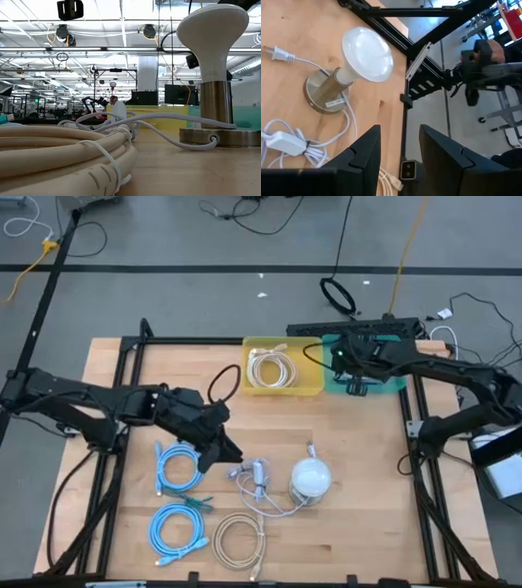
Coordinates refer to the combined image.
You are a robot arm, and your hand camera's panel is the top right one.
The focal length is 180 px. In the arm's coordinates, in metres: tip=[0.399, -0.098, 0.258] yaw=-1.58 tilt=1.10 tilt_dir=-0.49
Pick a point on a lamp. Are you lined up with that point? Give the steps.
Lamp: pixel (365, 51)
Going straight down, the gripper lands at: (278, 178)
Offset right in the picture ~ 0.027 m
Offset up in the picture ~ 0.155 m
Picture right, in the arm's axes = (cos(yaw), sin(yaw)) = (cos(-1.58), sin(-1.58)) = (-0.009, -1.000)
Picture up, in the arm's axes = (-sin(yaw), cos(yaw)) = (1.000, -0.009)
Move = offset right * picture right + offset up * picture up = 0.027 * (-0.009, -1.000) + 0.155 * (1.000, -0.009) = (0.155, -0.028) m
Goal = tip + move = (0.399, -0.098) + (0.155, -0.028) = (0.554, -0.126) m
Length of the move = sqrt(0.155**2 + (-0.028)**2) = 0.158 m
Lined up (within 0.02 m)? 0.158 >= 0.02, so no
